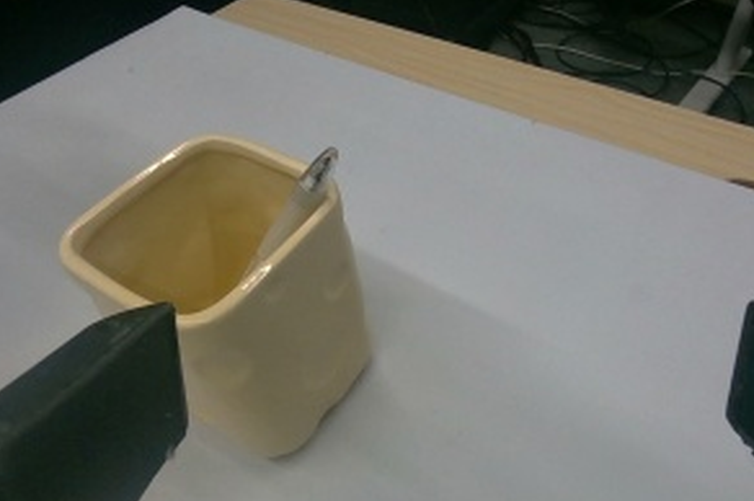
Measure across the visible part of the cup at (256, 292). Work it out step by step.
Actual size ≈ 12.4 cm
Opposite edges: (145, 172), (347, 390)
Size in the image = √((347 − 145)² + (390 − 172)²) = 297 px
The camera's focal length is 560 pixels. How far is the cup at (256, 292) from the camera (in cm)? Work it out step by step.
Distance from the camera = focal length × actual size ÷ size in the image = 560 × 12.4 ÷ 297 = 23.4 cm
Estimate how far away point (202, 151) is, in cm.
22.8
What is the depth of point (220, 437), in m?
0.26
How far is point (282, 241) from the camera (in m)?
0.20
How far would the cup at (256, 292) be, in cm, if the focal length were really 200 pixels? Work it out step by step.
Distance from the camera = focal length × actual size ÷ size in the image = 200 × 12.4 ÷ 297 = 8.4 cm
